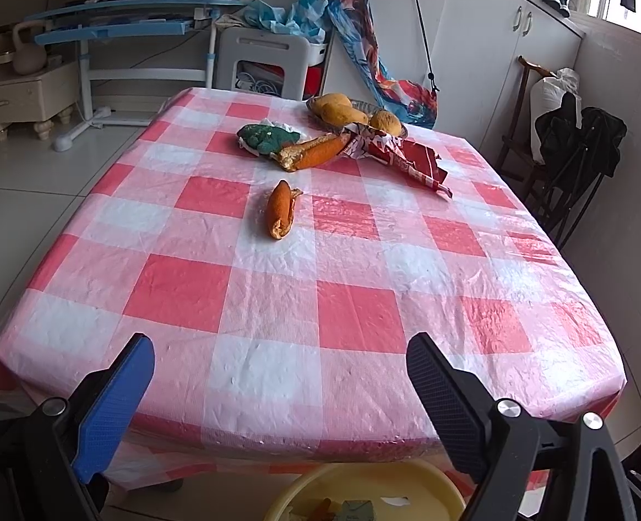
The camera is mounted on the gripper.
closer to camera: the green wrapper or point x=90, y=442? point x=90, y=442
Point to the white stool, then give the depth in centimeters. x=261, y=60, 106.0cm
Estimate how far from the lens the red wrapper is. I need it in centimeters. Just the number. 38.5
